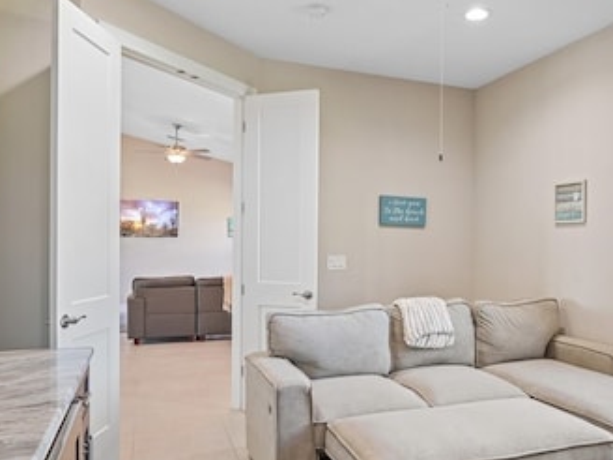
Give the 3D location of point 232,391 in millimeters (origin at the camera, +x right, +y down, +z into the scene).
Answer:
(-568, 1302, 4339)

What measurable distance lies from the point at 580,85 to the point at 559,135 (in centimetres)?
38

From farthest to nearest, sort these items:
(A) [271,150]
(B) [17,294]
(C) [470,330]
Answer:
(A) [271,150]
(C) [470,330]
(B) [17,294]

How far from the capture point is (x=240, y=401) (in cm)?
421

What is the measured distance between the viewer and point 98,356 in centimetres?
298

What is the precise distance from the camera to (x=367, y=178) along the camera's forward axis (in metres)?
4.61

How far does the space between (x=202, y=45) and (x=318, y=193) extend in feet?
4.51

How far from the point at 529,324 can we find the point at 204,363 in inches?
148

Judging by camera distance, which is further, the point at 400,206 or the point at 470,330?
the point at 400,206

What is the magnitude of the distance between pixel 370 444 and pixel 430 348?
136cm

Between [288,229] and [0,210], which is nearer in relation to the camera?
[0,210]

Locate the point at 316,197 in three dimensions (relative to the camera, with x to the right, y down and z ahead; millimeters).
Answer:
(98, -243, 4030)

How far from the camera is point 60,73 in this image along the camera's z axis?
8.66ft

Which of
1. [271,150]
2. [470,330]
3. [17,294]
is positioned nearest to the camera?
[17,294]

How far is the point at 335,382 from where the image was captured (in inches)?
115

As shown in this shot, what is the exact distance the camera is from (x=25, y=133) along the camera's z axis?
295cm

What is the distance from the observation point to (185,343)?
24.5 ft

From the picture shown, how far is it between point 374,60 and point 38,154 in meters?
2.55

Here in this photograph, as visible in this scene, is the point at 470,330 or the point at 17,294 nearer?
the point at 17,294

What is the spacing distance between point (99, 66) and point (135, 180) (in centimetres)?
652

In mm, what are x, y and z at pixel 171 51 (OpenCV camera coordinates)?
(-841, -1140, 3592)

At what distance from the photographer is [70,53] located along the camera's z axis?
2.73 metres

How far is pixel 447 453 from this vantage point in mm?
2007
